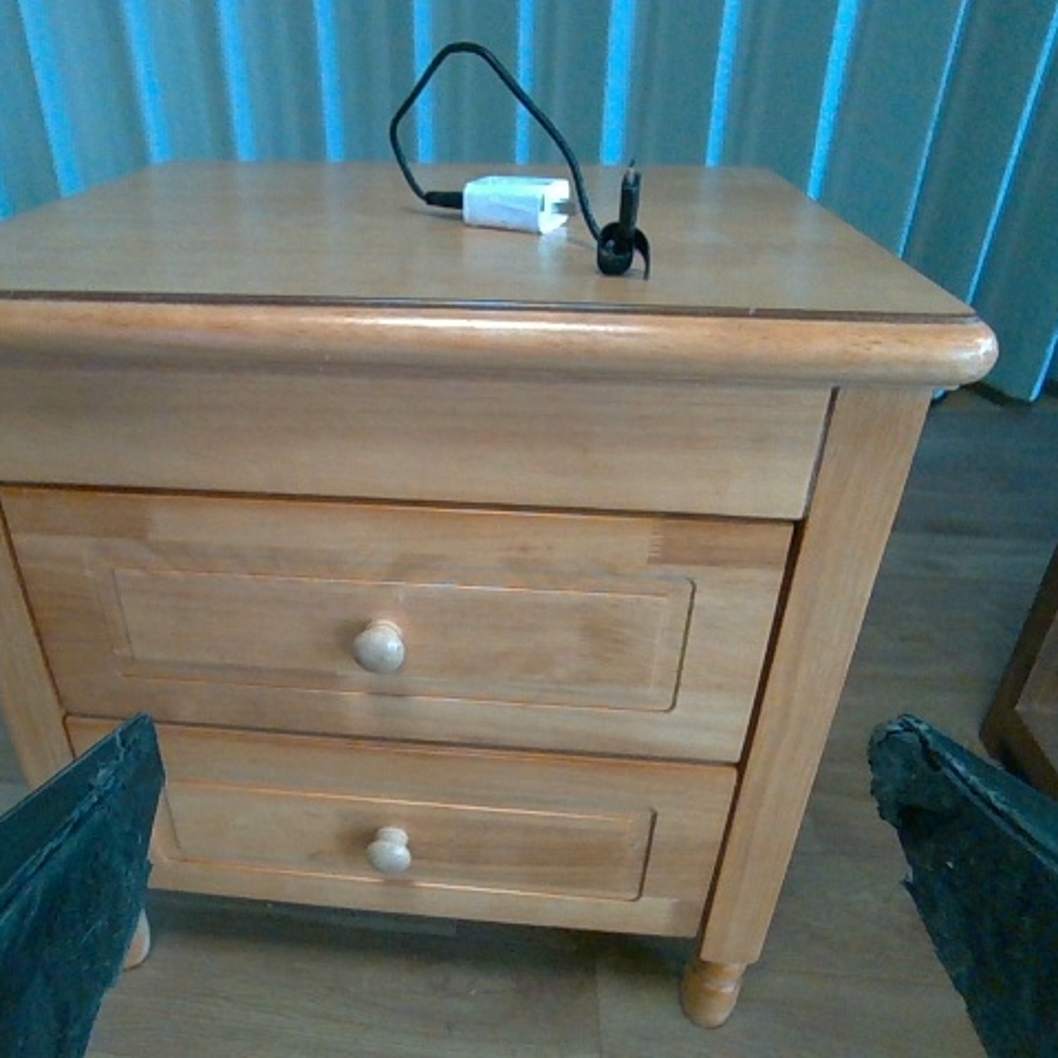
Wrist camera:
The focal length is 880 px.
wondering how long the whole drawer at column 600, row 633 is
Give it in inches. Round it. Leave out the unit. 15
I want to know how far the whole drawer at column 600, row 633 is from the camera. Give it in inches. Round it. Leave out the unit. 17
